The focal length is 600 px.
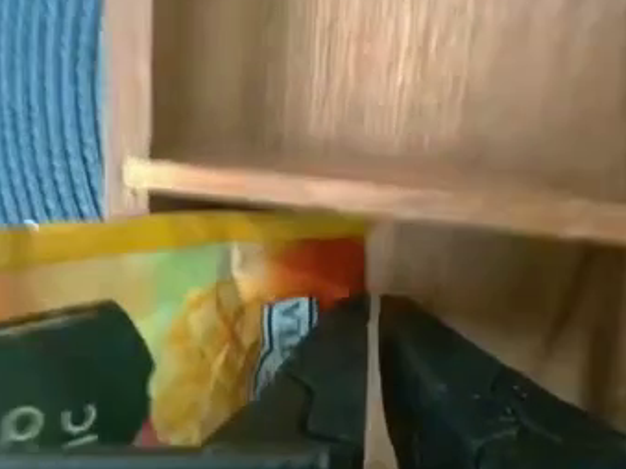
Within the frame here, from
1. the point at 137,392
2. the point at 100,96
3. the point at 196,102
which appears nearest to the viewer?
the point at 137,392

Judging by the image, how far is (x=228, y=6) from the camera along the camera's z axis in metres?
0.108

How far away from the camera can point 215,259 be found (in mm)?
88

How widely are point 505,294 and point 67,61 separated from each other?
110mm

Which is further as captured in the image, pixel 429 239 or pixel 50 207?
pixel 50 207

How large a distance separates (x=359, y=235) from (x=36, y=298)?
2.27 inches

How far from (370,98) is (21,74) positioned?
8.9 cm

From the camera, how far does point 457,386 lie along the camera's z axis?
0.070 meters

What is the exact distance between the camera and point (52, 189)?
0.146 metres

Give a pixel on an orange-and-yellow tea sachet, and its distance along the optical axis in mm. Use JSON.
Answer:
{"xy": [139, 285], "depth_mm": 79}

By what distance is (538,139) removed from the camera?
4.13 inches

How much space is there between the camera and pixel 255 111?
0.384ft

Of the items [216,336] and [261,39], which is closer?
[216,336]

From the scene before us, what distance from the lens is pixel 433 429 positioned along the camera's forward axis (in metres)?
0.071

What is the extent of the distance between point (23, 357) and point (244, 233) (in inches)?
1.38

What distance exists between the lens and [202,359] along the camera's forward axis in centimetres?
8.6

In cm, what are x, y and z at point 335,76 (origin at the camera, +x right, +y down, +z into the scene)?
(0.4, -3.1, 11.4)

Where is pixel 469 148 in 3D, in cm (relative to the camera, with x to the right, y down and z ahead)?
(2.9, -1.6, 10.9)
